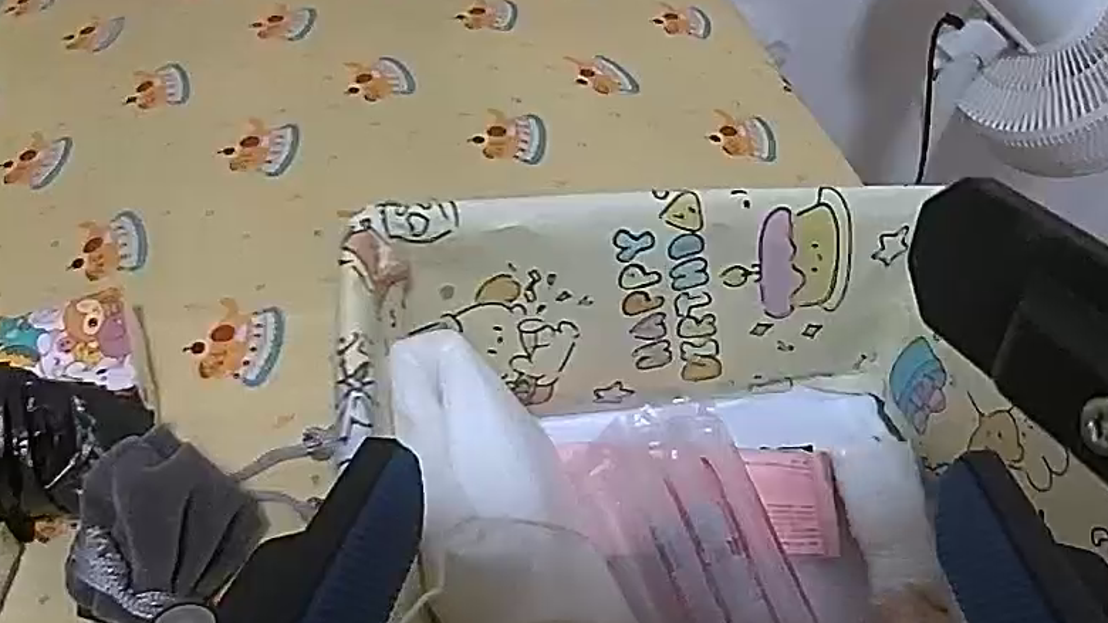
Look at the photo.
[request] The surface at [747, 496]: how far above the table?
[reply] 1.8 cm
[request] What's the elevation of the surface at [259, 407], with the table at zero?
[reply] 0.0 cm
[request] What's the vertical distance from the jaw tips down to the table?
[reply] 13.7 cm
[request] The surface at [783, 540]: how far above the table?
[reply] 1.7 cm
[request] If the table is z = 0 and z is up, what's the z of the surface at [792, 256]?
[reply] 8.0 cm
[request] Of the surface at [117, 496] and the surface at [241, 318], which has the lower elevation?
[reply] The surface at [241, 318]
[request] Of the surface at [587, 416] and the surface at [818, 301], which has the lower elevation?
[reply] The surface at [587, 416]
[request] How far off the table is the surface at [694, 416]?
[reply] 1.7 cm
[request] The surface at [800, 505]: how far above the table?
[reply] 1.9 cm
